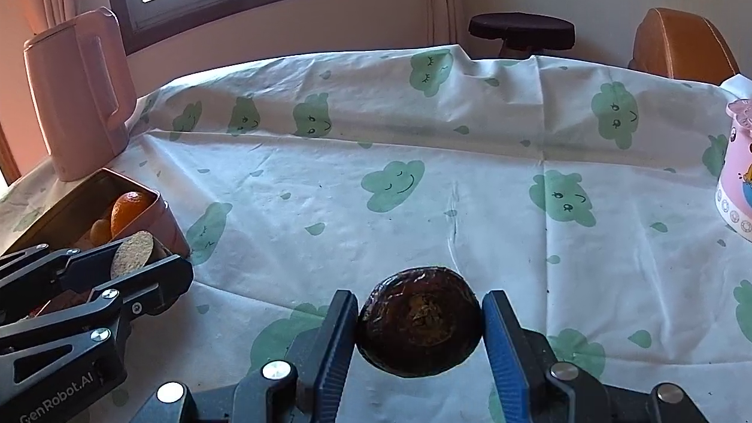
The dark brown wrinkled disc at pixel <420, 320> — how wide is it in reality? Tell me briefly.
Approximately 4.1cm.
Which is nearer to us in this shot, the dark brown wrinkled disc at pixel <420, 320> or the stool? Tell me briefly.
the dark brown wrinkled disc
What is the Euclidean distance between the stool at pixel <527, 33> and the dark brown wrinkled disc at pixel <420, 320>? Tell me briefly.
I'd say 190.8cm.
